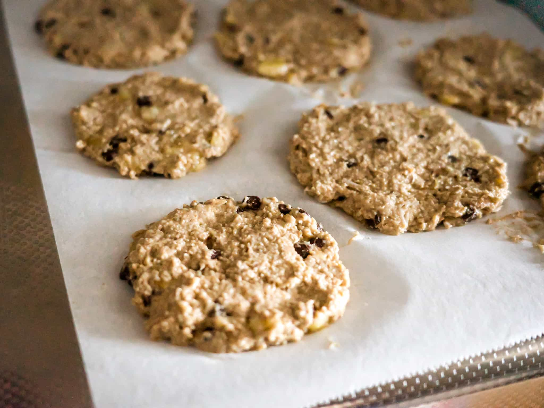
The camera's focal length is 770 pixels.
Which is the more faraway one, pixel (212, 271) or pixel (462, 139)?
Probably pixel (462, 139).

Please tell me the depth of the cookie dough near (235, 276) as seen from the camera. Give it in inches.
Depth: 9.4 inches.

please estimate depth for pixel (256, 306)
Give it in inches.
Roughly 9.1 inches.

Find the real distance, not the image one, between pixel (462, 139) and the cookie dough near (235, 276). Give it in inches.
Roughly 4.4 inches.

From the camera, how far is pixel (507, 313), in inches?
Depth: 9.5 inches.

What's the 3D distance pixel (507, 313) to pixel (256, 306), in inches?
approx 3.1 inches

